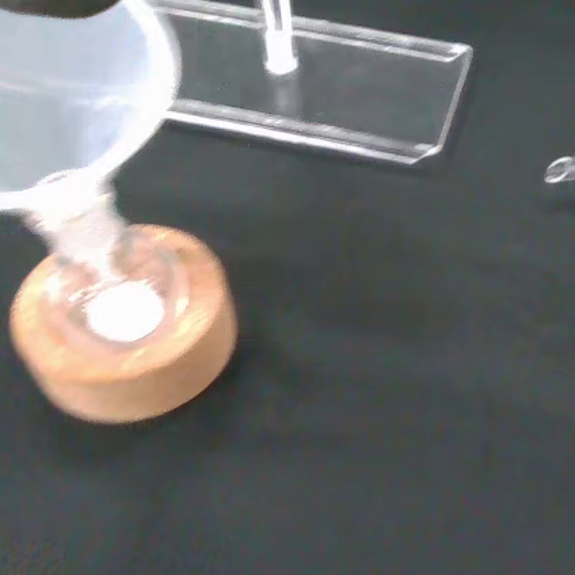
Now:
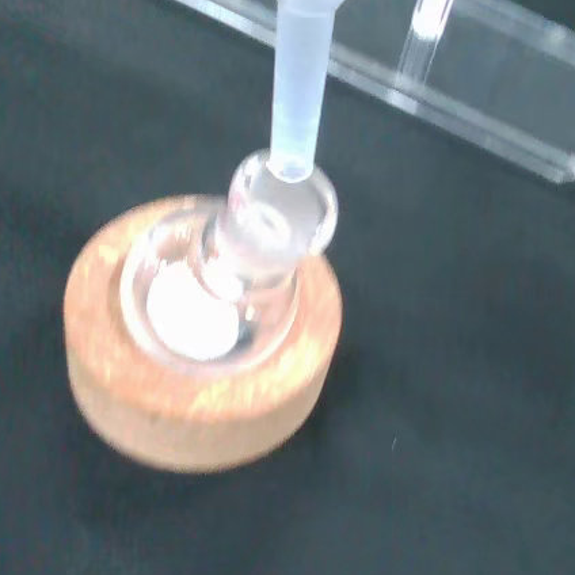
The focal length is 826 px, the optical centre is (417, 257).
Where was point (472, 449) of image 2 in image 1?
[340, 399]
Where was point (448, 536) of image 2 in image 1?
[321, 468]
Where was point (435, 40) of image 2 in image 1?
[292, 74]
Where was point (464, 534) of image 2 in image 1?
[334, 465]
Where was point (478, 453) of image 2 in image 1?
[345, 401]
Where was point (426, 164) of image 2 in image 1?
[293, 182]
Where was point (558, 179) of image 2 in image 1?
[410, 164]
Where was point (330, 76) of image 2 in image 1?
[205, 131]
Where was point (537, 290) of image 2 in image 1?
[394, 261]
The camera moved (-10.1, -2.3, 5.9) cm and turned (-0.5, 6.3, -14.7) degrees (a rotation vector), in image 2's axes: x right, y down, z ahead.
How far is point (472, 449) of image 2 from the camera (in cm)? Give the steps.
In image 1: (340, 399)
Lens distortion: small
Corrected for the turn = (340, 399) rotated by (0.5, -6.3, 14.7) degrees = (215, 358)
Disparity in x = 215 - 472 = -257 px
Pixels from centre = 215 - 417 = -202 px
Depth = (focal length * move right - pixels from centre * move ahead) / disparity = (826 * (-10.1) - (-202) * 5.9) / (-257) = (-8342.6 - (-1191.8)) / (-257) = -7150.8 / (-257) = 27.8 cm
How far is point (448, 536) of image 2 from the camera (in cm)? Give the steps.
In image 1: (321, 468)
Lens distortion: small
Corrected for the turn = (321, 468) rotated by (0.5, -6.3, 14.7) degrees = (178, 421)
Disparity in x = 178 - 448 = -270 px
Pixels from centre = 178 - 417 = -239 px
Depth = (focal length * move right - pixels from centre * move ahead) / disparity = (826 * (-10.1) - (-239) * 5.9) / (-270) = (-8342.6 - (-1410.1)) / (-270) = -6932.5 / (-270) = 25.7 cm
